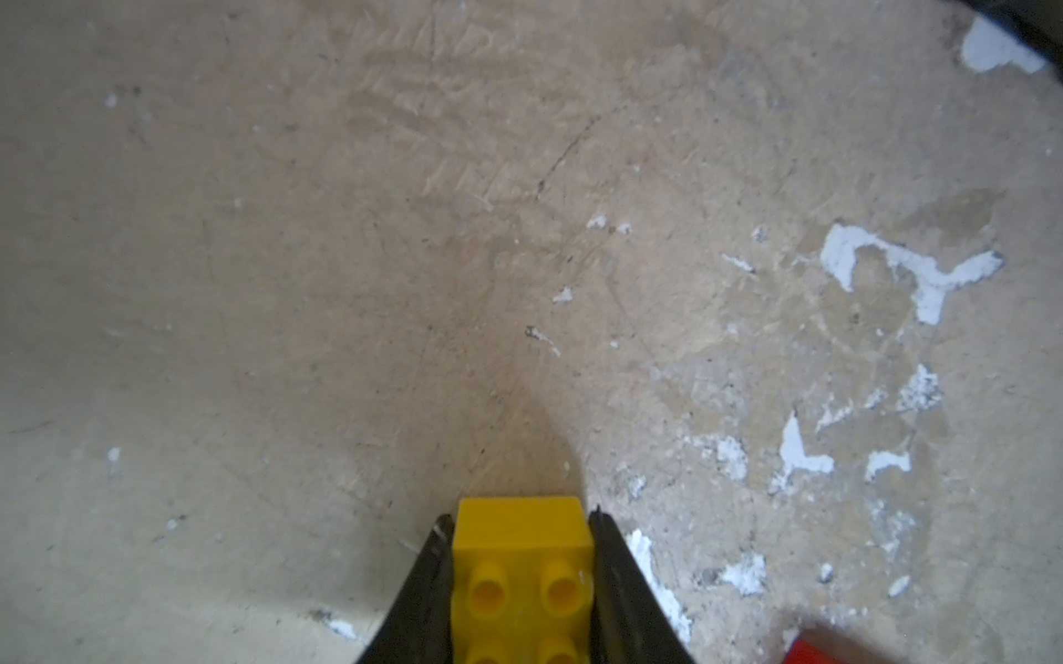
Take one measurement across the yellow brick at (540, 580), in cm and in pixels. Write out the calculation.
True span ≈ 2.8 cm
Edge pixels: (454, 580), (592, 580)
Span in pixels = 592 - 454 = 138 px
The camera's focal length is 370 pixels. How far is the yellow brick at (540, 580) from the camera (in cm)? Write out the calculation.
Distance = focal length · true span / span in pixels = 370 · 2.8 / 138 = 7.5 cm
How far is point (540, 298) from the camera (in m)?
0.097
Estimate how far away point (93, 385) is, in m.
0.087
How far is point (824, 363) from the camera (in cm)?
10.8
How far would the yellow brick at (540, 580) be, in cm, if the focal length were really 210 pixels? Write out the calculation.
Distance = focal length · true span / span in pixels = 210 · 2.8 / 138 = 4.3 cm
